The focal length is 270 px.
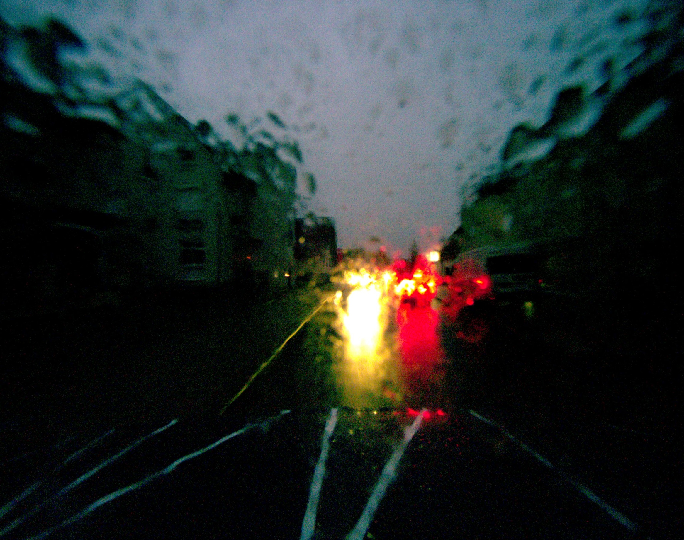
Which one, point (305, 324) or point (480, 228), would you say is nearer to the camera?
point (305, 324)

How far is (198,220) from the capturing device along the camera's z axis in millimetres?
16491

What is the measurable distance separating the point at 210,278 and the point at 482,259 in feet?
49.1

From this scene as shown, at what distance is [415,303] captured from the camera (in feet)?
46.8

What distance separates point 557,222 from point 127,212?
79.5 feet

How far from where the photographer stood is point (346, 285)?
32.4 m

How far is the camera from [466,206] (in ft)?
83.6

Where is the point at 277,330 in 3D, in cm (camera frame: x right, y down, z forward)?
(-191, 177, 777)

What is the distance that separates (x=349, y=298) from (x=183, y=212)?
1160cm

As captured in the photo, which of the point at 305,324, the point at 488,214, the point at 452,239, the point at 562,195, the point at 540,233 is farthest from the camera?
the point at 452,239

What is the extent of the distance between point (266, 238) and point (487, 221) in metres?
17.1

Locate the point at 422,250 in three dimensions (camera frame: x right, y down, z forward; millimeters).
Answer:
(12572, -3065, 42052)

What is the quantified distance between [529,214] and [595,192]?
5005mm

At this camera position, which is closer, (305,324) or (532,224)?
(305,324)

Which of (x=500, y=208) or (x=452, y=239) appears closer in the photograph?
(x=500, y=208)

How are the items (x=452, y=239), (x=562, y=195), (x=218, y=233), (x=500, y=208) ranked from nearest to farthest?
(x=562, y=195), (x=218, y=233), (x=500, y=208), (x=452, y=239)

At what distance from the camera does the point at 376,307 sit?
41.5 ft

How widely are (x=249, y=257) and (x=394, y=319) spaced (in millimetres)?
13452

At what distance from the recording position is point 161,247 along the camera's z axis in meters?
16.6

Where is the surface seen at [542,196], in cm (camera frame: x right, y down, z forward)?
(1040, -383, 1423)

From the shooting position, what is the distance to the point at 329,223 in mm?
34624

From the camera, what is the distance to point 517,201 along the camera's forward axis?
1690 centimetres

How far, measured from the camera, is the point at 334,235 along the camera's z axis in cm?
3814
